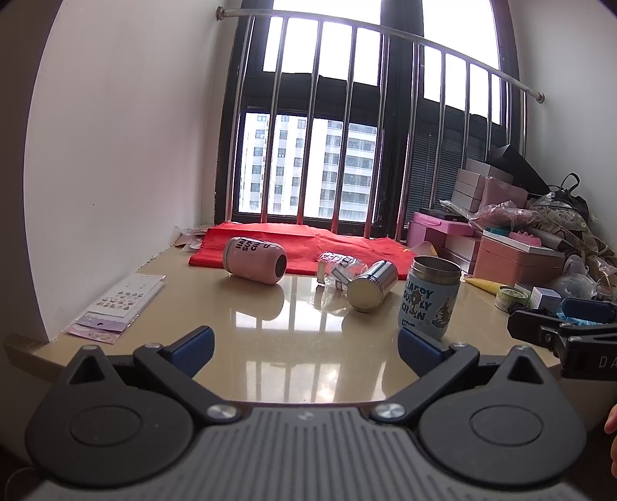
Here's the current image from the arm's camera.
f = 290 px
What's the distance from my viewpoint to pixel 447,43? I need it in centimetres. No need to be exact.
99 cm.
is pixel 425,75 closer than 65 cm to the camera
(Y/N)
N.
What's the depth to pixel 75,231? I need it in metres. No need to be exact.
0.33 m.
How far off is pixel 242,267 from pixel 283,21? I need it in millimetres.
935 mm.
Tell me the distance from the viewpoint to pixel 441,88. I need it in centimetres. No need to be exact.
93 cm.
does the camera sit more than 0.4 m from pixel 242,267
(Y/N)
Y.
